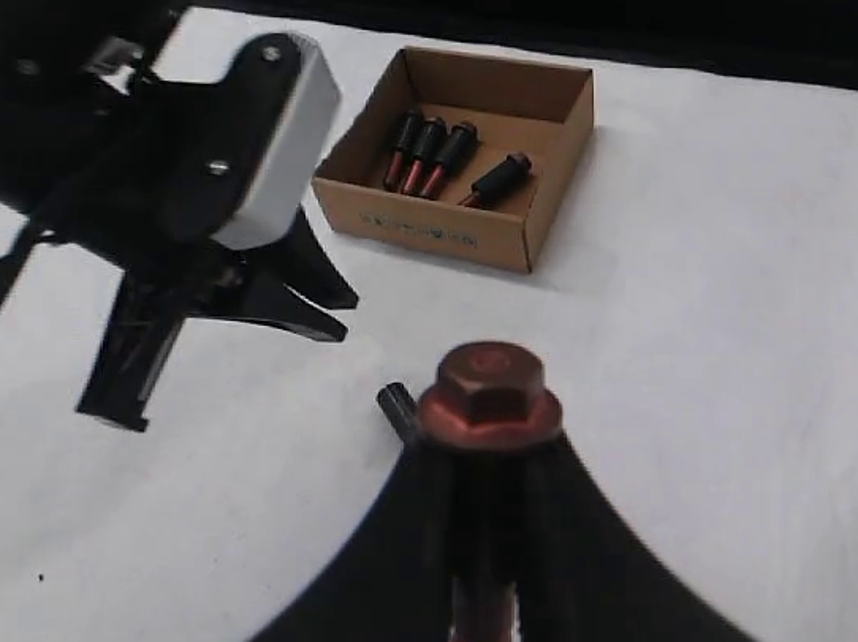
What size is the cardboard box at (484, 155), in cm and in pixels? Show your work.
Physical size ~ 15.5 cm
Edges: (350, 127), (572, 174)
Apparent size = sqrt((572 - 350)**2 + (174 - 127)**2) = 227 px
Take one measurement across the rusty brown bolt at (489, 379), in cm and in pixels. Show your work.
Physical size ~ 1.4 cm
Edges: (489, 342), (489, 449)
Apparent size = 449 - 342 = 107 px
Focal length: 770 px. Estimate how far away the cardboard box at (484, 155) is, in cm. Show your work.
Depth = focal length * physical size / apparent size = 770 * 15.5 / 227 = 52.6 cm
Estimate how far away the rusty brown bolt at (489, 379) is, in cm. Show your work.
Depth = focal length * physical size / apparent size = 770 * 1.4 / 107 = 10.1 cm
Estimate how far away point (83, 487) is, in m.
0.440
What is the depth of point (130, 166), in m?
0.234
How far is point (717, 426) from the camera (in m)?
0.409
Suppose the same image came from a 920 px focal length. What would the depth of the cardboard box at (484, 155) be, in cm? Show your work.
Depth = focal length * physical size / apparent size = 920 * 15.5 / 227 = 62.8 cm
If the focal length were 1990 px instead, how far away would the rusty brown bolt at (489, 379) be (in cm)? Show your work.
Depth = focal length * physical size / apparent size = 1990 * 1.4 / 107 = 26.0 cm
